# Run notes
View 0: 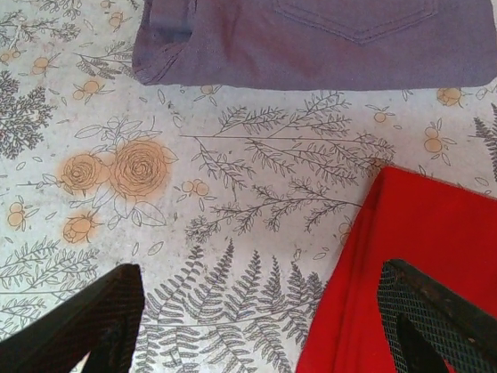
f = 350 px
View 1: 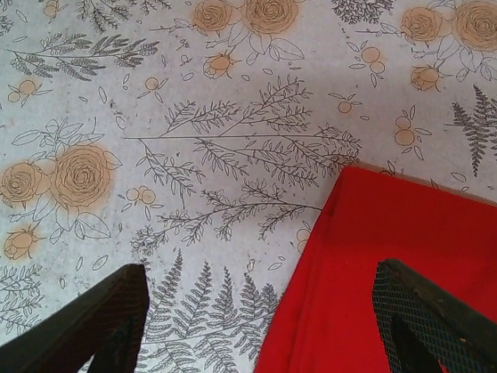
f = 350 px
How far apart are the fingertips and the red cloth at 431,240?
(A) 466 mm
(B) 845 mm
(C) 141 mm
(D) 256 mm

C

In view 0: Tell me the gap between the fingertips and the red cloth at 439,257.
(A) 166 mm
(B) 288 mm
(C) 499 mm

A

